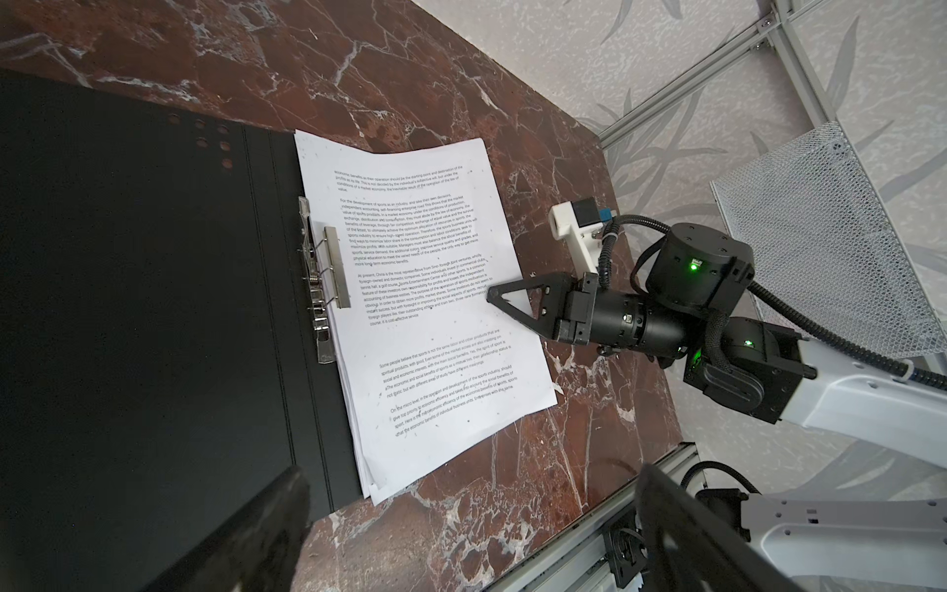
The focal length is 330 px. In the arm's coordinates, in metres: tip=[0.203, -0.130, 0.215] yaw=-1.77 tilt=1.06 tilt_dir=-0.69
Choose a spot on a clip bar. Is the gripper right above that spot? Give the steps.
Clip bar: pixel (336, 267)
Going straight down, the gripper lands at: (283, 465)
Error right in the picture ≈ 0.005 m
Error up in the picture ≈ 0.141 m
Picture right, in the arm's axes = (cos(yaw), sin(yaw)) = (cos(-1.77), sin(-1.77)) = (-0.198, -0.980)
Picture up, in the arm's axes = (-sin(yaw), cos(yaw)) = (0.980, -0.198)
Move = error right × picture right + error up × picture up = 0.005 × (-0.198, -0.980) + 0.141 × (0.980, -0.198) = (0.137, -0.033) m
Target = tip + move = (0.203, -0.130) + (0.137, -0.033) = (0.340, -0.163) m
Length of the move = √(0.137² + (-0.033)²) = 0.141 m
Lined up (within 0.02 m)? 0.141 ≥ 0.02, so no
